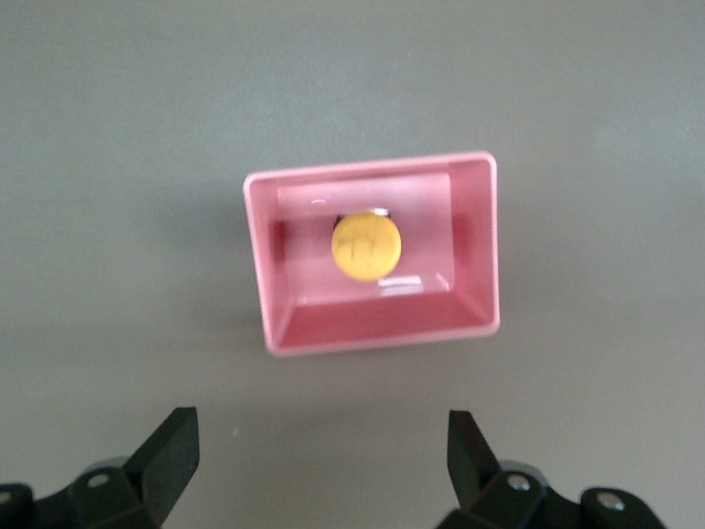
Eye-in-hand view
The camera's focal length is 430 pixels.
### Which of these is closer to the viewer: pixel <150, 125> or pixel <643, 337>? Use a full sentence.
Comparing how far pixel <150, 125> and pixel <643, 337> are from the camera, the nearer is pixel <150, 125>.

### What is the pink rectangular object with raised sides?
A small open container

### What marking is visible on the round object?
There are faint dark lines on its yellow face.

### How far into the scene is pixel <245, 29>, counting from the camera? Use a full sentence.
The scene depth at pixel <245, 29> is 28.5 cm.

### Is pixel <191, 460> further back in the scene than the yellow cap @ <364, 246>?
no

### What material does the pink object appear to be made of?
Glossy plastic

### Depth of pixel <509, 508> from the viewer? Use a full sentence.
Pixel <509, 508> appears at a camera distance of 9.6 cm.

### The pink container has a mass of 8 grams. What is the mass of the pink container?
8 grams

